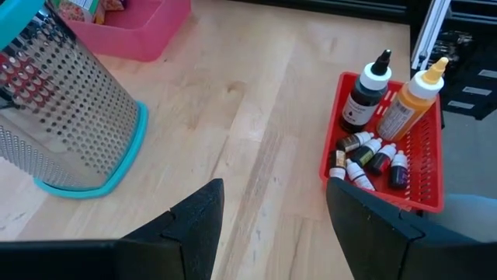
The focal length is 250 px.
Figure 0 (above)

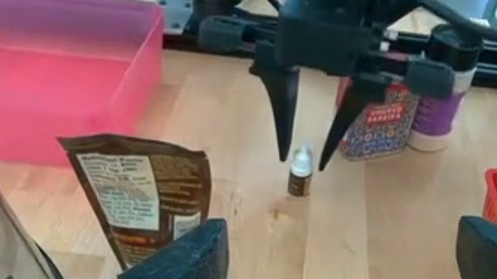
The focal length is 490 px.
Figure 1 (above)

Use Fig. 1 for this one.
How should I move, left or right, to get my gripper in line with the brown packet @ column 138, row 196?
left

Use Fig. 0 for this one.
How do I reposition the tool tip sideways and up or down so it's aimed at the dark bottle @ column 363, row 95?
right: 11.0 cm, up: 1.2 cm

